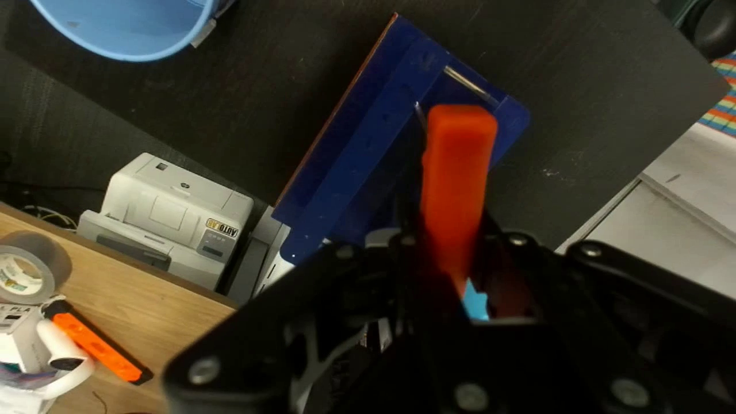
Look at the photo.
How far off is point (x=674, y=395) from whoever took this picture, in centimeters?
7.6 cm
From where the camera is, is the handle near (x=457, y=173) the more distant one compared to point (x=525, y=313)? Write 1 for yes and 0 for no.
1
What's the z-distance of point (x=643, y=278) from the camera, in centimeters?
10.8 cm
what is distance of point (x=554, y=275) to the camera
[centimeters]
10.3 cm
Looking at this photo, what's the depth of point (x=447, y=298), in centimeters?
9.2 cm
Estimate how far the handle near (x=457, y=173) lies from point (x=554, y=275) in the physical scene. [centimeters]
4.4 cm
